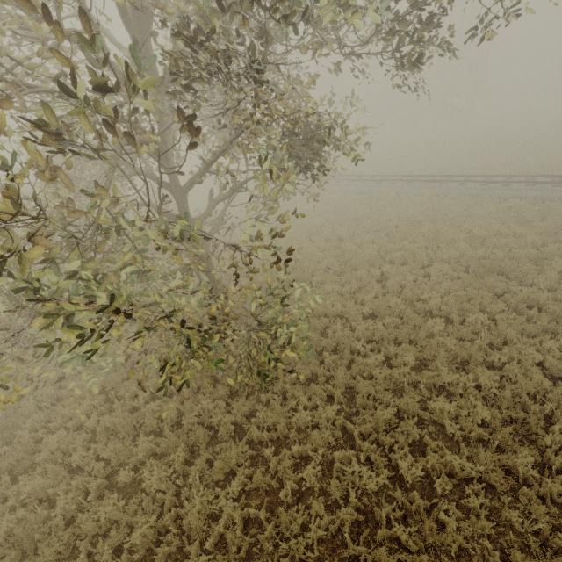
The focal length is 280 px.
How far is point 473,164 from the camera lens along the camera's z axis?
80.6 feet

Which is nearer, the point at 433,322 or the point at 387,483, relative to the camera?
the point at 387,483

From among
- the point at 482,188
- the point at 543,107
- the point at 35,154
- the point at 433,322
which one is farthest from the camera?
the point at 543,107

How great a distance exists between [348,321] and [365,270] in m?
3.37

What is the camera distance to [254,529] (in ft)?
18.0

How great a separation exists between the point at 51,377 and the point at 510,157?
3354cm

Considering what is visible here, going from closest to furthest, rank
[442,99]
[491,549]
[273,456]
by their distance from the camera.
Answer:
[491,549] → [273,456] → [442,99]

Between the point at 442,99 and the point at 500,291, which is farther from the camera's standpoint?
the point at 442,99

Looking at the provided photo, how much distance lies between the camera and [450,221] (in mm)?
15648

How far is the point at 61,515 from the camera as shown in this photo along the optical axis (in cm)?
636

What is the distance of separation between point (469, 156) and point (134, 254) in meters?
33.0

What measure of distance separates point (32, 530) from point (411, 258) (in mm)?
14796

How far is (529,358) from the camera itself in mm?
7605

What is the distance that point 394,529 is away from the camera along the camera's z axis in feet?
16.4

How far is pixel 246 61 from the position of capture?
10.9 feet

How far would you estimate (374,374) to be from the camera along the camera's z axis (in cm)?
796

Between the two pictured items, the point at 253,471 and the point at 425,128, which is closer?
the point at 253,471

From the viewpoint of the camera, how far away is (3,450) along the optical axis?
7.56 metres

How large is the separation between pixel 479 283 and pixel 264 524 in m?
10.5

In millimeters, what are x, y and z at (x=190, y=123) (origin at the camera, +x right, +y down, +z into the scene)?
(-1267, -2197, 3916)

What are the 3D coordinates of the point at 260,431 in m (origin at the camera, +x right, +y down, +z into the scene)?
(-0.51, 3.75, 7.00)
